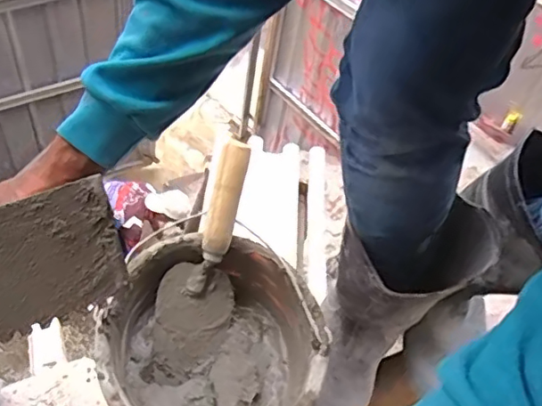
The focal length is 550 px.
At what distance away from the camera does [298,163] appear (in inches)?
88.49

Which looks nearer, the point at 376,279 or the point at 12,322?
the point at 12,322

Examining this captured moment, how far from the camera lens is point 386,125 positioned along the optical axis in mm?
398

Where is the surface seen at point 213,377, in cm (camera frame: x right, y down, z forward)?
(-6.8, 19.6, 61.3)

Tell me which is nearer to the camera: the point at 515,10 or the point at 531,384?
the point at 531,384

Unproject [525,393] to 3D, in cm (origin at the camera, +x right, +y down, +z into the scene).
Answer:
(13.0, 10.3, 33.6)

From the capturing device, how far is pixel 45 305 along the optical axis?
15.42 inches

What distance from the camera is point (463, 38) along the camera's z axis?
0.367 metres

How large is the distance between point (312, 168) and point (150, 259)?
168.0 cm

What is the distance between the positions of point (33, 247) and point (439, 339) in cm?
51.9

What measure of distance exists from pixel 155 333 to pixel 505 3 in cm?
45.5

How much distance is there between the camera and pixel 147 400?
58.1cm

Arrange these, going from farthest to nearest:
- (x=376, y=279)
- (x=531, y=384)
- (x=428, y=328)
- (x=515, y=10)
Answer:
(x=428, y=328) > (x=376, y=279) > (x=515, y=10) > (x=531, y=384)

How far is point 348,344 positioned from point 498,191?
224 mm

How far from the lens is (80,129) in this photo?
1.271 ft

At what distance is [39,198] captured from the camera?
1.198ft

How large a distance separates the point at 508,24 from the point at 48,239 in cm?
32.9

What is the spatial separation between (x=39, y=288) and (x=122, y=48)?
190 millimetres

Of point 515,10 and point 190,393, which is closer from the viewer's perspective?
point 515,10

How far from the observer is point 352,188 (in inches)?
19.37

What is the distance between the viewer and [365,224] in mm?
524

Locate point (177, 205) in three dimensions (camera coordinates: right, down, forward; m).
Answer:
(-0.512, 0.013, 2.886)

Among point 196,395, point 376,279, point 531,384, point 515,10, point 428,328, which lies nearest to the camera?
point 531,384
